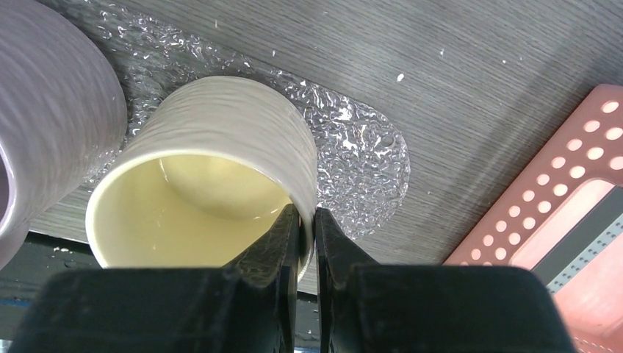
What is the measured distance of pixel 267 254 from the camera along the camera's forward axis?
8.8 centimetres

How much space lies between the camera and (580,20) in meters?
0.200

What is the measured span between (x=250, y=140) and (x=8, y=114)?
84 millimetres

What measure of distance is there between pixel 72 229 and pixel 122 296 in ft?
0.789

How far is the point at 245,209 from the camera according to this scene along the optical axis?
19.8cm

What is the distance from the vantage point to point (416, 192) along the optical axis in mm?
244

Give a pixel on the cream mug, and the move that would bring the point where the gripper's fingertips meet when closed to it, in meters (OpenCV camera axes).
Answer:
[220,125], offset (-0.034, -0.038, -0.023)

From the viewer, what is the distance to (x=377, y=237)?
0.849ft

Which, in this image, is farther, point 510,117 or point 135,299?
point 510,117

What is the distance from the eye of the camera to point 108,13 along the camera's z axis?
0.165m

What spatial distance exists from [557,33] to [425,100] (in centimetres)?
9.2

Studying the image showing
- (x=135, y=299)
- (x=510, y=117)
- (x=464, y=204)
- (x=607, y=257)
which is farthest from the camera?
(x=607, y=257)

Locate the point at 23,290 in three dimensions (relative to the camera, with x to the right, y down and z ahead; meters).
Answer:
(-0.216, 0.084, 0.235)

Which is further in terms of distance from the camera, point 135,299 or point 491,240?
point 491,240

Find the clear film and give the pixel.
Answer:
(353, 154)

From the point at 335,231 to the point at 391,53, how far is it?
0.438 ft

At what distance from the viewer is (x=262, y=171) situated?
117 millimetres

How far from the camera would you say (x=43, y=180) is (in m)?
0.128

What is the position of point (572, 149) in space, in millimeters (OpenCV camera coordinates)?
(176, -19, 213)
